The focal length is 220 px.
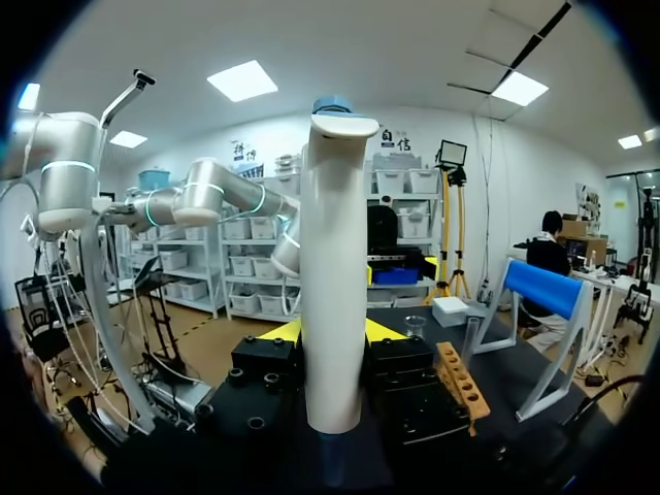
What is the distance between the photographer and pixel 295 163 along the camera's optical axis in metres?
2.035

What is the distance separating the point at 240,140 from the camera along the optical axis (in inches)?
105.17

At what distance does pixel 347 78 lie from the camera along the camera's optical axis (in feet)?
6.060

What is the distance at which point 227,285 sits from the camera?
2475 mm

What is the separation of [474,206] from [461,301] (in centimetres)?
215.7

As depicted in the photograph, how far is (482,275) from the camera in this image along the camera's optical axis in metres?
2.335

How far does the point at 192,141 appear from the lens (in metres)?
2.811

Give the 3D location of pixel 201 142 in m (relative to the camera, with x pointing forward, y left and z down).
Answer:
(2.780, 2.143, -1.581)

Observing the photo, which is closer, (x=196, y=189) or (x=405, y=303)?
(x=196, y=189)

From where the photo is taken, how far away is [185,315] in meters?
2.255

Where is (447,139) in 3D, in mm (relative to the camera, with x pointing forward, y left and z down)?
(2283, -1433, -1283)

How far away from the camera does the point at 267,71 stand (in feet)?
5.342

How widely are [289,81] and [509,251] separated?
3137 millimetres

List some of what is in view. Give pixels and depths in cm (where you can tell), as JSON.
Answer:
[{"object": "pipette", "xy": [332, 269]}, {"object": "rack", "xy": [461, 382], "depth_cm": 27.4}, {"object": "clear vessel", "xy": [416, 326]}]

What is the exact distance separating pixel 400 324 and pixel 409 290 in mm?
1772

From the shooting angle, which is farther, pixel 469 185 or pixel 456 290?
pixel 469 185

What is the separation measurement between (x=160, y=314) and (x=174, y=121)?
108.39 inches
